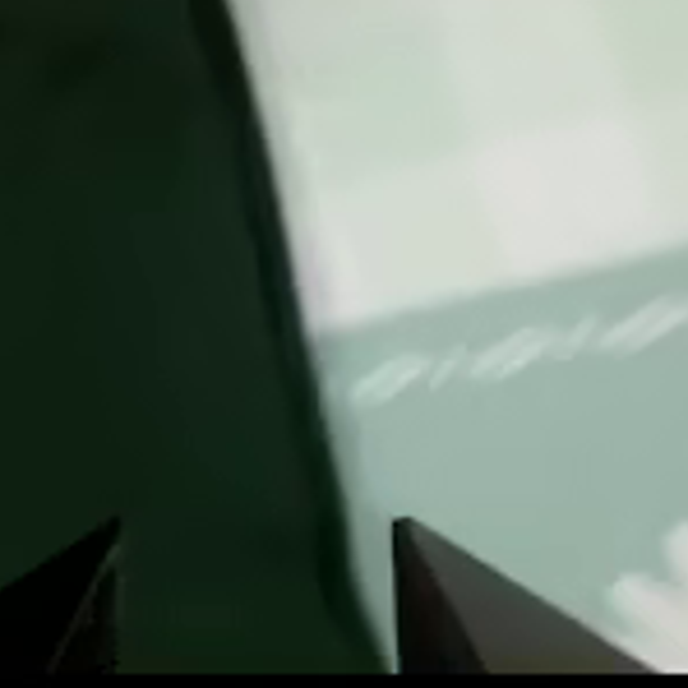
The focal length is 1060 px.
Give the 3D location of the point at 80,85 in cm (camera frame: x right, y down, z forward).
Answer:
(-7.2, -7.1, 28.6)

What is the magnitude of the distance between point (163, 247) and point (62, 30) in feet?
0.216

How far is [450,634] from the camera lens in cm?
16.1

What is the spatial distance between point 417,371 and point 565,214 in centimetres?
5.9

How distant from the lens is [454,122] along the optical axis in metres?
0.290

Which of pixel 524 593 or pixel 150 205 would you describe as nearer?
pixel 524 593

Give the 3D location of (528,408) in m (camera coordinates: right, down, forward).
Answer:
(0.051, 0.018, 0.298)

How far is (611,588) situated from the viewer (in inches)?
11.89

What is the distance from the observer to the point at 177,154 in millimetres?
285

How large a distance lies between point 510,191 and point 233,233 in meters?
0.075

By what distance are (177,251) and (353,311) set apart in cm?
5.3

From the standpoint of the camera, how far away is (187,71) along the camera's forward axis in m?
0.283

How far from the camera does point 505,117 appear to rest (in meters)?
0.286

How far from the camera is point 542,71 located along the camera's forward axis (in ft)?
0.925

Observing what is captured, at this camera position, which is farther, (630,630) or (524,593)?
(630,630)

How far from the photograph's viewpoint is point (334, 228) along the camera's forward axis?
0.995 ft

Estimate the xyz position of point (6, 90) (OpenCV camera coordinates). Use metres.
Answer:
(-0.094, -0.071, 0.288)

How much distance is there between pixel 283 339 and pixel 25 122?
94 millimetres

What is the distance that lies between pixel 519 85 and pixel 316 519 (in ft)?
0.436

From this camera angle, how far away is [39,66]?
0.941 ft

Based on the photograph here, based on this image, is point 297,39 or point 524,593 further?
point 297,39
